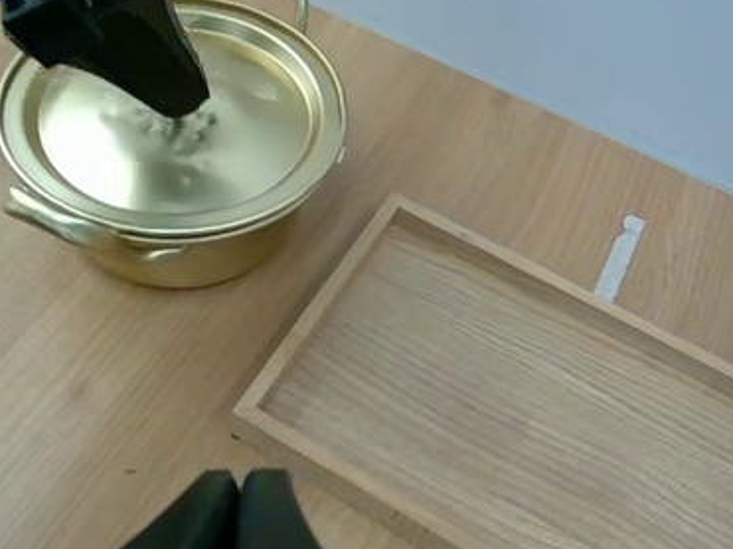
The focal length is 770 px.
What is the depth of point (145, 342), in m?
0.386
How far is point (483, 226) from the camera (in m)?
0.452
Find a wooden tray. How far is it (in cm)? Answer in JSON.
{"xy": [627, 484], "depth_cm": 36.3}
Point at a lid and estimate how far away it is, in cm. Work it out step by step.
Location: (236, 164)
Edges: (31, 182), (329, 67)
Span in pixels = √((329 − 31)² + (182 − 67)²) = 319 px
Physical span ≈ 16.2 cm
Distance from the camera = focal length × physical span / span in pixels = 770 × 16.2 / 319 = 39.1 cm
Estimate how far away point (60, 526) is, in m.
0.332
